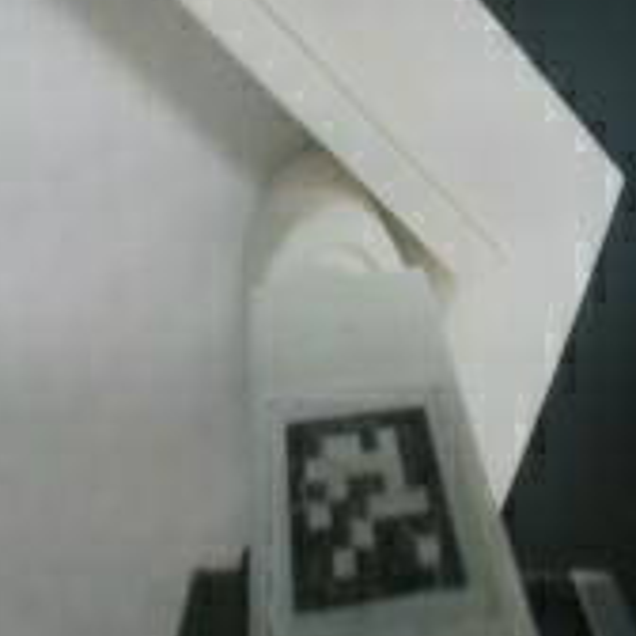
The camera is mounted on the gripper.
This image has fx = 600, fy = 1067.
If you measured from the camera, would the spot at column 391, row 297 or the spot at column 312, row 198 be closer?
The spot at column 391, row 297.
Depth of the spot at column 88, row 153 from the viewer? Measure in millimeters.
About 129 mm.
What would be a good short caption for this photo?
White tagged part against a white piece
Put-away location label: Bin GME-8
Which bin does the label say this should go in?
It should go in bin GME-8.
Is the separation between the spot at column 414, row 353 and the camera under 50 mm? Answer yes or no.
No.
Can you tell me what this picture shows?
It is a slightly blurry close-up of a white part with a rounded end and a black-and-white square-patterned tag, resting against a larger white angular piece, with a dark background at the right.
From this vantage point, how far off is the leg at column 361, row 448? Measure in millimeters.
About 81 mm.
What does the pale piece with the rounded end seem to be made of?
White plastic
